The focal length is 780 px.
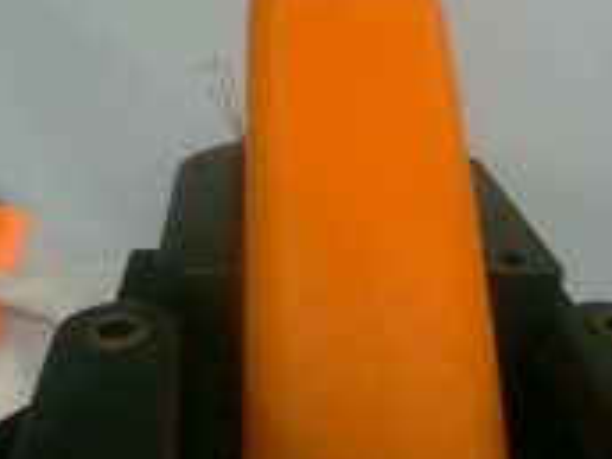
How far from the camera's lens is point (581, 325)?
75 millimetres

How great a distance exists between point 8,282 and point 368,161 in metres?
0.14

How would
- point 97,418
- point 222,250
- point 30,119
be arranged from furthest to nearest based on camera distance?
point 30,119 > point 222,250 > point 97,418

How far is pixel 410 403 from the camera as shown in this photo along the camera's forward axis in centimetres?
7.1

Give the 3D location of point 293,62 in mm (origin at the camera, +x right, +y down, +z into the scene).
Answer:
(-2, -19, 87)

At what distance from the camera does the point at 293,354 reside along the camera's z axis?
0.240 feet

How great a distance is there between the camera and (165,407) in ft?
0.20

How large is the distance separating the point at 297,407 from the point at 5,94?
7.28 inches

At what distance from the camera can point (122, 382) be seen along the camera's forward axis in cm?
6.5

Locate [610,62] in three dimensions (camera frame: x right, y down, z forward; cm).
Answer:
(8.1, -4.5, 21.0)

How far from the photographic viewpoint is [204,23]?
22.8 centimetres

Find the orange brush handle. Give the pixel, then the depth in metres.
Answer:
(368, 272), 0.076 metres

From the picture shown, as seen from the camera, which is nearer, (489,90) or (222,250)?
(222,250)

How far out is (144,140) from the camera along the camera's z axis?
212 millimetres

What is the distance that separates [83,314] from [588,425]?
4.6 centimetres

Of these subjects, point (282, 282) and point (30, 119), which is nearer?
point (282, 282)

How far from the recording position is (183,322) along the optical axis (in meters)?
0.08

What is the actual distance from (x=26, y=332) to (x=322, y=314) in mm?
136
